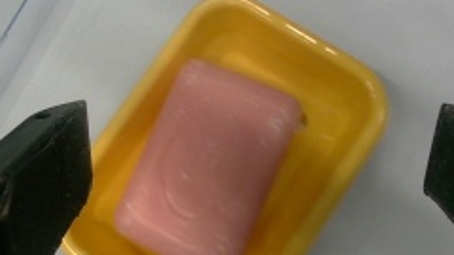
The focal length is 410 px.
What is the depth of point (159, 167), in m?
0.16
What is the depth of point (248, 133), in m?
0.15
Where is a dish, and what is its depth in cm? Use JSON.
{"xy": [235, 34], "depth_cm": 18.7}
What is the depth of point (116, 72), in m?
0.21
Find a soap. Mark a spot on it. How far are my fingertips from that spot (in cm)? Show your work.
Where the fingertips would meet: at (249, 129), depth ≈ 11.2 cm
Soap: at (227, 123), depth ≈ 15.7 cm
Forward = object depth - fingertip depth = 15.7 - 11.2 = 4.5 cm
Right of the fingertips ≈ -0.5 cm
Down from the fingertips ≈ 0.0 cm
Total distance = √(forward² + right² + down²) = √(4.5² + (-0.5)² + 0.0²) = 4.5 cm
